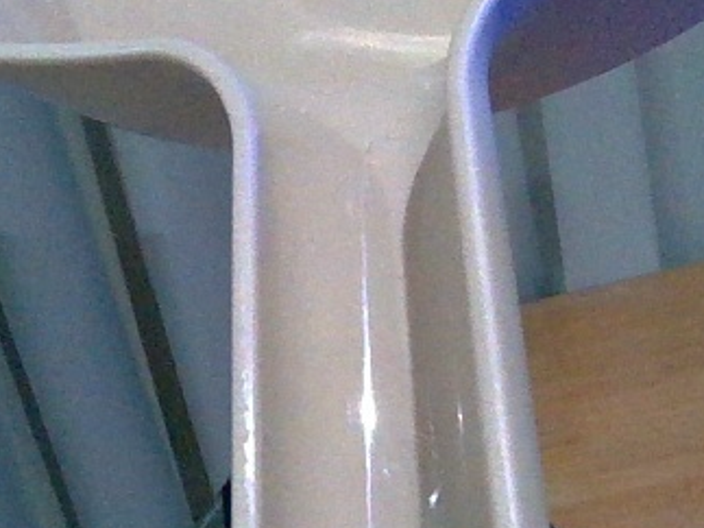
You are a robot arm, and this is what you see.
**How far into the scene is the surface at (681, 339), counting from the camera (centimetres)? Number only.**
70.7

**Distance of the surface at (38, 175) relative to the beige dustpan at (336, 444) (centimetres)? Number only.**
69.0

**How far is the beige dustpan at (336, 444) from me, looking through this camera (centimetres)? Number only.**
9.1

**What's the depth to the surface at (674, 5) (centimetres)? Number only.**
11.2

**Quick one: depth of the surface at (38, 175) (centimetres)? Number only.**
72.2

